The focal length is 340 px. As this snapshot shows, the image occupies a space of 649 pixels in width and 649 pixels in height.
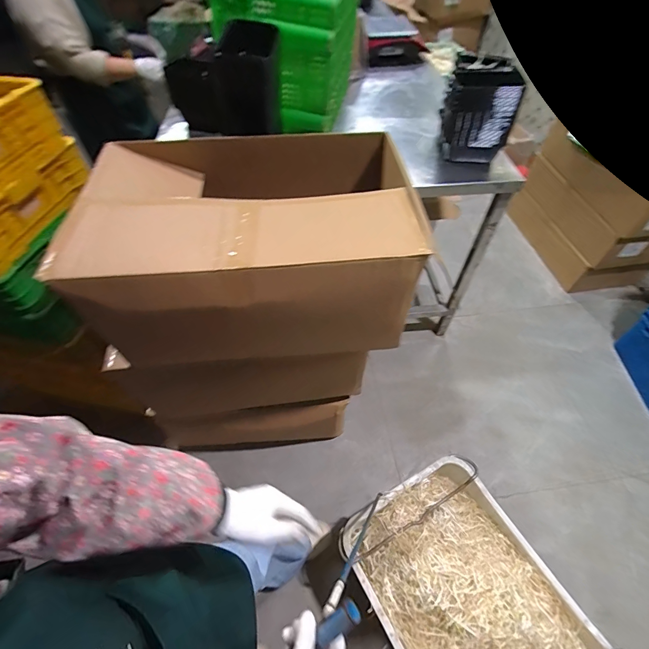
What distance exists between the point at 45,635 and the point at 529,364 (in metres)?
1.740

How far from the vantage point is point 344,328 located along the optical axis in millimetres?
710

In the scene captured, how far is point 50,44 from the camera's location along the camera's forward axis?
1304 mm

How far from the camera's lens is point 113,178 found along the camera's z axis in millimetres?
739

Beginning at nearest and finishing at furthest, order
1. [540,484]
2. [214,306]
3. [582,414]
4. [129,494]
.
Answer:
1. [129,494]
2. [214,306]
3. [540,484]
4. [582,414]

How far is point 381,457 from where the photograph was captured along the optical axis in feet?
4.329

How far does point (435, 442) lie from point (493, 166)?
100.9 cm

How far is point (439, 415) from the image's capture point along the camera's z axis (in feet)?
4.654

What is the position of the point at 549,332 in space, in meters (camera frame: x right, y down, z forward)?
(1.095, 0.037, 1.659)

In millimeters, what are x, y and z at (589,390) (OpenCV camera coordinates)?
(1127, 281, 1449)

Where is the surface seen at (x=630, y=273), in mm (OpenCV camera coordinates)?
(1566, -263, 1743)

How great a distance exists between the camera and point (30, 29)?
1240 millimetres

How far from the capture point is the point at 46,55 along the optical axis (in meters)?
1.297

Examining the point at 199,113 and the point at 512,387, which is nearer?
the point at 199,113

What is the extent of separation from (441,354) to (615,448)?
2.370 feet

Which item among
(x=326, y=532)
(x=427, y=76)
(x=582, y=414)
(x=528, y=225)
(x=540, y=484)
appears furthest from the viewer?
(x=528, y=225)

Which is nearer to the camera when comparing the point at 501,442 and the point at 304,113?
the point at 304,113

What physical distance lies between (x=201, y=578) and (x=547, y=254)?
7.589 ft

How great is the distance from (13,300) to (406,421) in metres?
1.313

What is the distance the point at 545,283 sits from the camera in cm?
187.1

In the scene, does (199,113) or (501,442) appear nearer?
(199,113)

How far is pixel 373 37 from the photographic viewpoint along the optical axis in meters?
1.492

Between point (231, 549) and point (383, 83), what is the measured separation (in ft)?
5.706
